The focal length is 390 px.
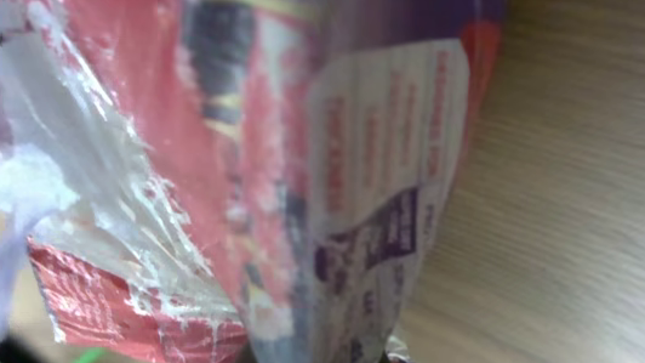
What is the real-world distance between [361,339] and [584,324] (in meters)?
0.067

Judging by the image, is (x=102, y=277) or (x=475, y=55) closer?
(x=475, y=55)

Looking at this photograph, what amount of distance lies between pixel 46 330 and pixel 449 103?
440 mm

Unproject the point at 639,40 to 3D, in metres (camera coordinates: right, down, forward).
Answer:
(0.054, -0.024, 0.069)

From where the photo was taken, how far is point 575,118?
0.078 metres

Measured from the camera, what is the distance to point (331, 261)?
5.7cm

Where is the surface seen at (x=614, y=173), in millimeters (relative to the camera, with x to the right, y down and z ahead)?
(58, -2, 79)

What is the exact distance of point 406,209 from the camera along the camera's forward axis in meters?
0.062

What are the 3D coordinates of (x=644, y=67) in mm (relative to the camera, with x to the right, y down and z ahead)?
(56, -20, 70)

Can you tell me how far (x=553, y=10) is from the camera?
0.072 m

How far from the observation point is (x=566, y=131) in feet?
0.263

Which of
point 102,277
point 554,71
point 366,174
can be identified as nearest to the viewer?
point 366,174

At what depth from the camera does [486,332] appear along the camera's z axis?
113mm

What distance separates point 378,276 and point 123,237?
0.201ft

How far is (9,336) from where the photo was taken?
455mm

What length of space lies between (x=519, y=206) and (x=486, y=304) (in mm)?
32

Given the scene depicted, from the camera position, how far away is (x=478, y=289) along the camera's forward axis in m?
0.108

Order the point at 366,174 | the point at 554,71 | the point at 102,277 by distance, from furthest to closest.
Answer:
the point at 102,277, the point at 554,71, the point at 366,174

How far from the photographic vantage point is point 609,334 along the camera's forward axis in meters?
0.095

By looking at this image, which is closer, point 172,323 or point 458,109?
point 458,109

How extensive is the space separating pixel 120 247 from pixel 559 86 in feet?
0.331

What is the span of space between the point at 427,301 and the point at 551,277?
0.035 m

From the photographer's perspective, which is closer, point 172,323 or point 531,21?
point 531,21
